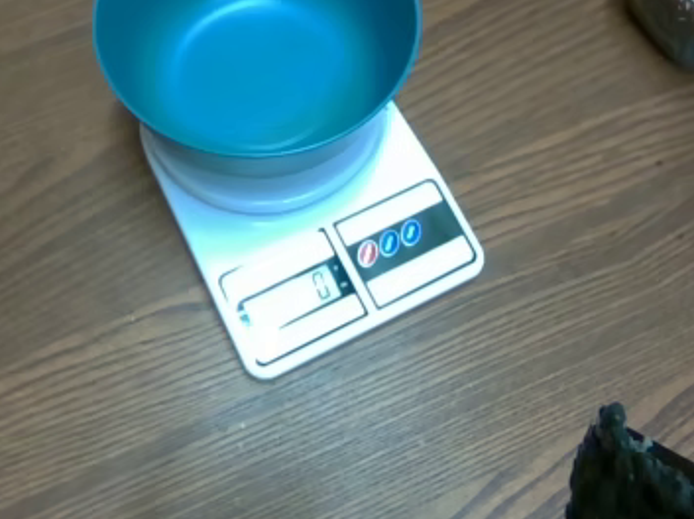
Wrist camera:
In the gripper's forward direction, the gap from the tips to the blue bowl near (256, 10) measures 34 centimetres.
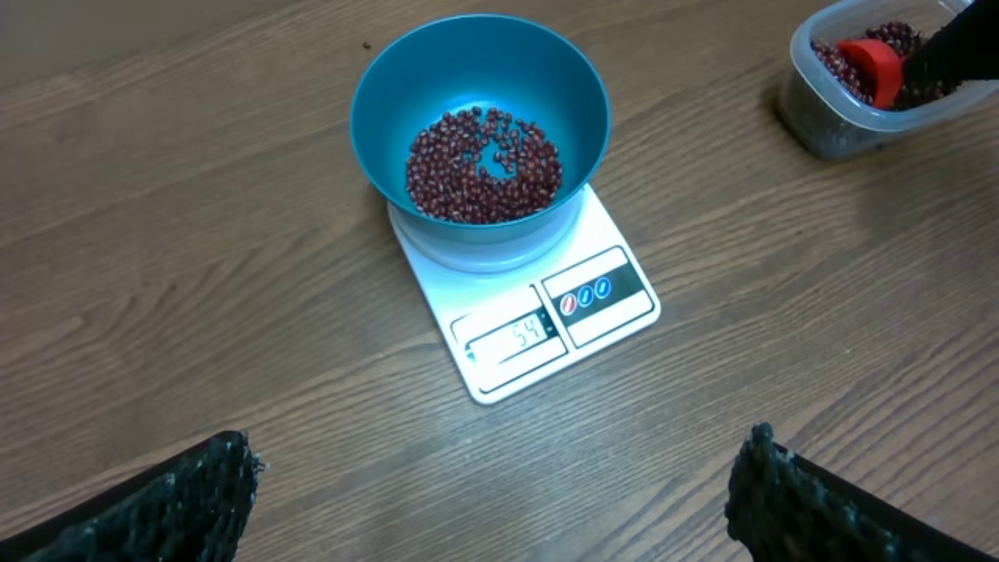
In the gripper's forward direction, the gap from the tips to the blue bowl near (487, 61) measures 34 centimetres.
